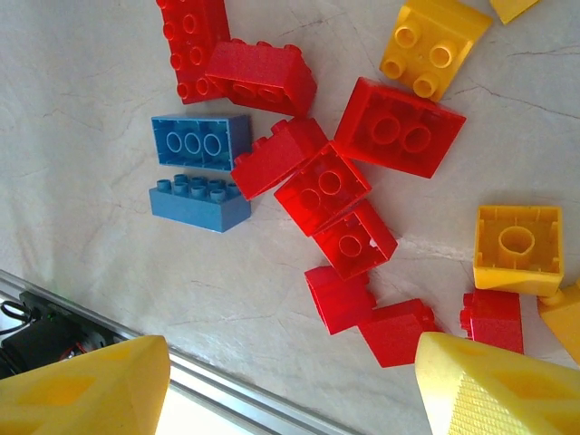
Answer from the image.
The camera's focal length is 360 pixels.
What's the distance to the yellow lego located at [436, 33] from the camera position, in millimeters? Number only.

137

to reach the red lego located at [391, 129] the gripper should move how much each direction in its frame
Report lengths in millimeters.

right 46, up 38, forward 93

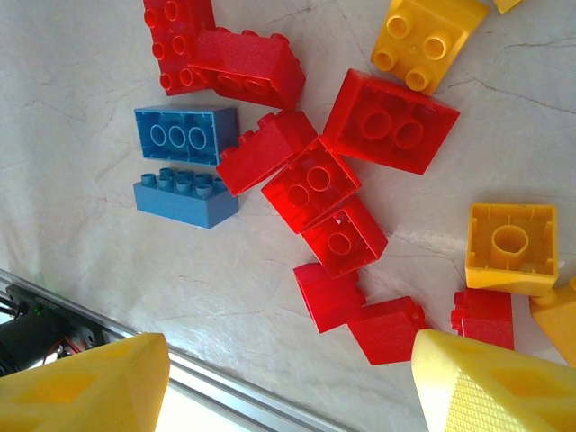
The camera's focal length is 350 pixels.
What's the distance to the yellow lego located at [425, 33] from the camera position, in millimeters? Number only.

133

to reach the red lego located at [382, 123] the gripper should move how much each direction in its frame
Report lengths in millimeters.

right 41, up 42, forward 86

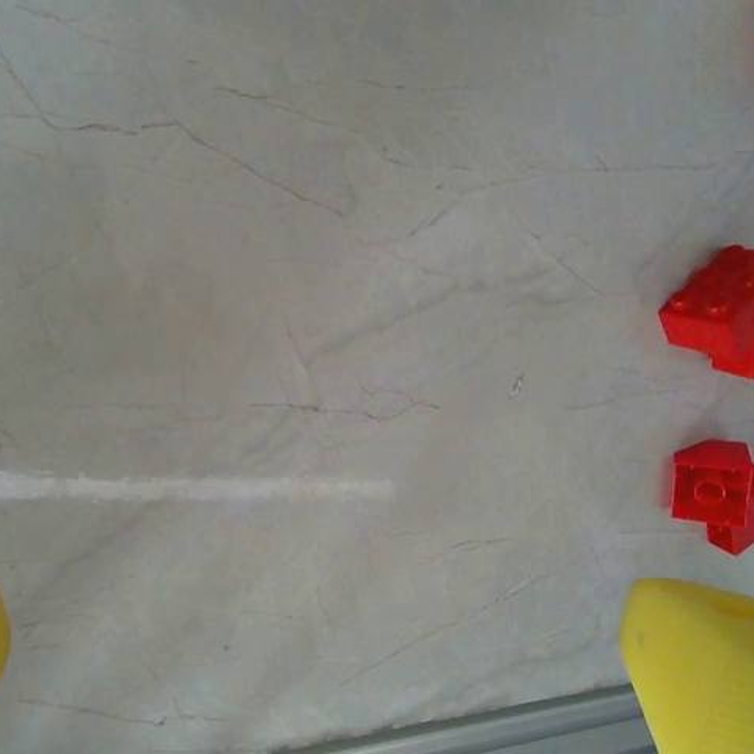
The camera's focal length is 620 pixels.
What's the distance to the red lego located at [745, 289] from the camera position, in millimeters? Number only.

251

